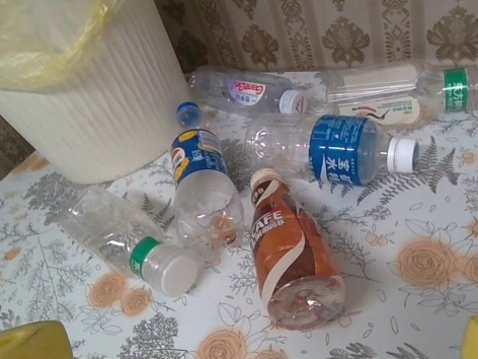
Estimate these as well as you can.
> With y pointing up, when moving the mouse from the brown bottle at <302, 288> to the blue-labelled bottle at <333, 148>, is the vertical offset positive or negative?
positive
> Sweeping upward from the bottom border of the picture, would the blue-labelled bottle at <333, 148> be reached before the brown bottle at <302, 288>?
no
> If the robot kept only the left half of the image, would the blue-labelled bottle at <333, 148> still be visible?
no
